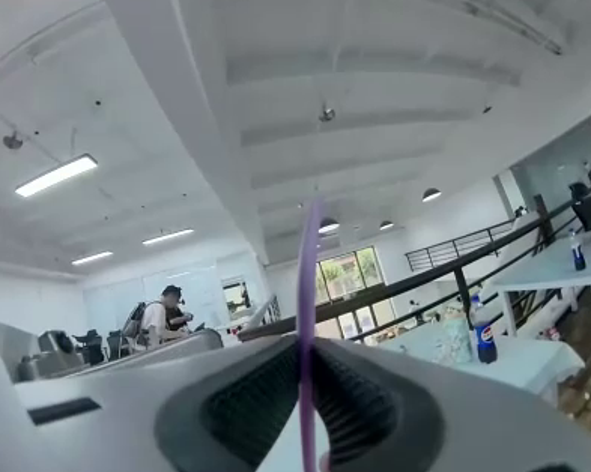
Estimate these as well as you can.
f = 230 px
How much distance separates the camera from pixel (405,27)?
[1] 3.22 m
[2] 1.91 m
[2]
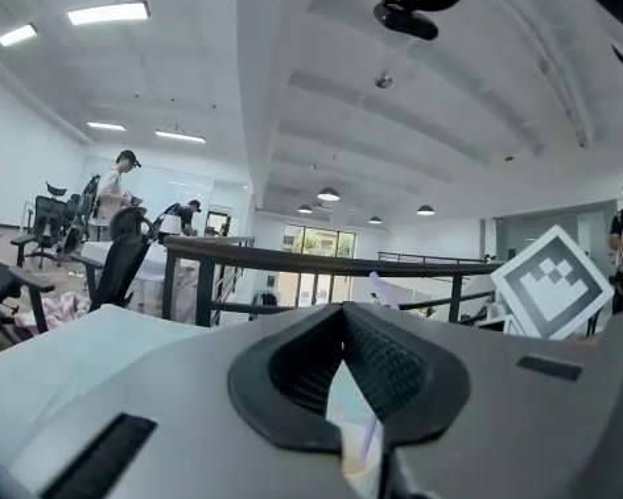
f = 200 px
How much distance separates the camera from pixel (211,119)?
[1] 1.89 m
[2] 0.93 m
[3] 0.46 m
[4] 3.80 m
[4]
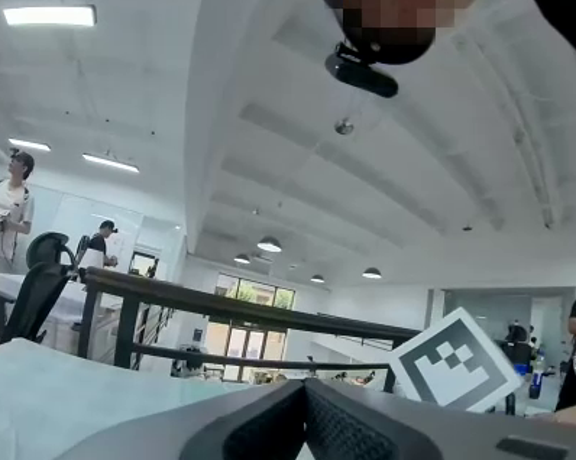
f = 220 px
How much distance separates the camera from pixel (340,269)?
[1] 7.67 m
[2] 12.02 m
[1]
